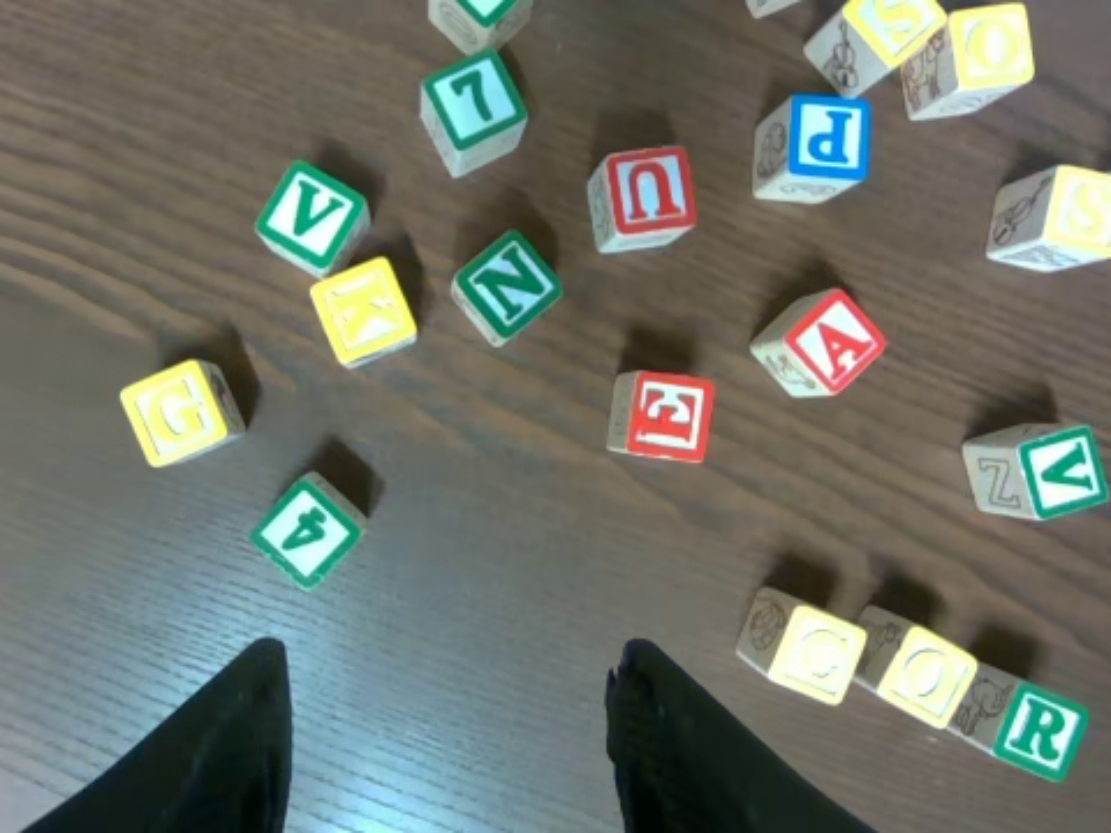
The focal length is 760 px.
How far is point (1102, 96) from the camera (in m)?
0.308
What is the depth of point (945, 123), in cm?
30.6
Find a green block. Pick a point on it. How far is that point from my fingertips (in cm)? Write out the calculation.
Where the fingertips would meet: pixel (437, 683), depth ≈ 9.5 cm
Green block: pixel (308, 533), depth ≈ 26.6 cm
Ahead = object depth - fingertip depth = 26.6 - 9.5 = 17.1 cm
Right of the fingertips ≈ -4.7 cm
Down from the fingertips ≈ 0.7 cm
Total distance = √(ahead² + right² + down²) = √(17.1² + (-4.7)² + 0.7²) = 17.7 cm
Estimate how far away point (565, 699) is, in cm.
30.0
